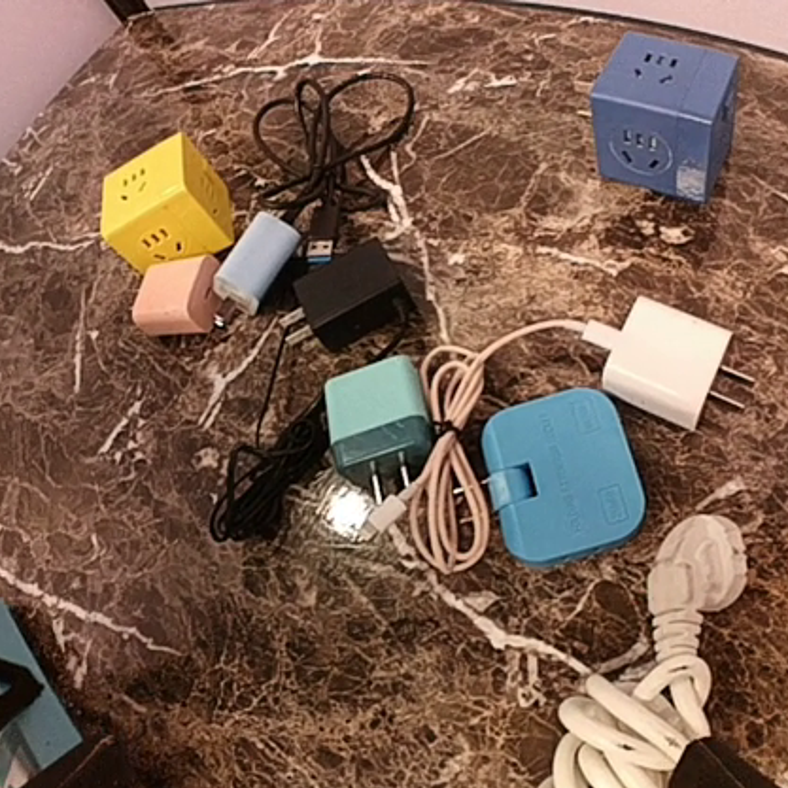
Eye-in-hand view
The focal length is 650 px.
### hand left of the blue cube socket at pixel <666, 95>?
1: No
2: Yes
2

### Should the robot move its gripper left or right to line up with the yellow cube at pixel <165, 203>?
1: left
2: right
1

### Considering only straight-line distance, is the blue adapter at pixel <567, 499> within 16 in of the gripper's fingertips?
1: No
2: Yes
2

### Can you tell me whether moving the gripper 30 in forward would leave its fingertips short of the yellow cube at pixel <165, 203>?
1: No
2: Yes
1

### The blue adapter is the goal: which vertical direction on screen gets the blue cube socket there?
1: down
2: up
1

